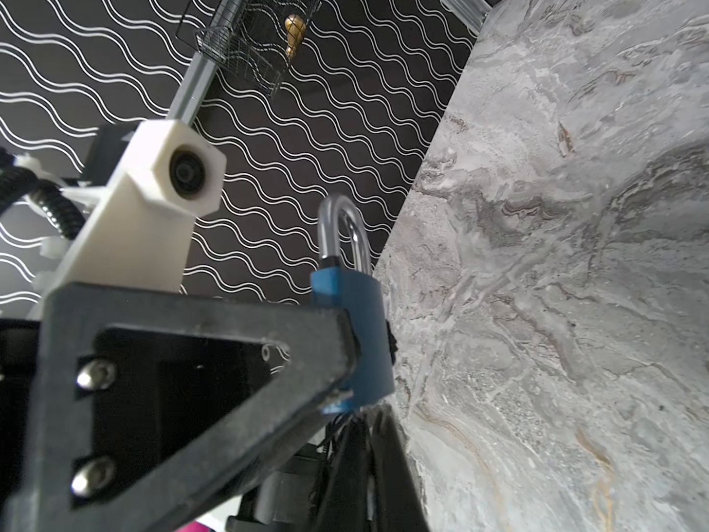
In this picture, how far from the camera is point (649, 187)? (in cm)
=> Its depth is about 24.9 centimetres.
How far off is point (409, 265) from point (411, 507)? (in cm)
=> Straight line: 45.9 centimetres.
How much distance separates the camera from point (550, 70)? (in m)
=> It's roughly 0.393 metres from the lens.
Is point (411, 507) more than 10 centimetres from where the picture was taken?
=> No
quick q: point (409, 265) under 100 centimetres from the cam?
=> Yes
